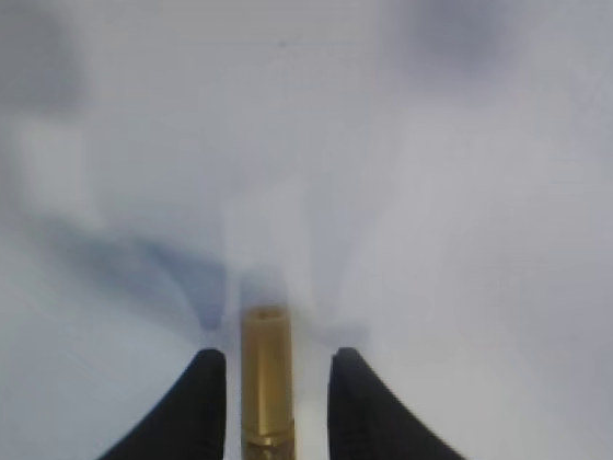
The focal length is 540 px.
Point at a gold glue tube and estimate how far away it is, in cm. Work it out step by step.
Position in the image: (266, 347)
Edge pixels: (242, 417), (293, 415)
Size in pixels = √((293 - 242)² + (417 - 415)²) = 51 px
Physical size ≈ 1.3 cm
Distance from the camera = focal length · physical size / size in pixels = 540 · 1.3 / 51 = 13.8 cm
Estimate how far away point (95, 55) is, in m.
0.123
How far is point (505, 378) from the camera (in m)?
0.147
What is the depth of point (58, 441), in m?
0.142
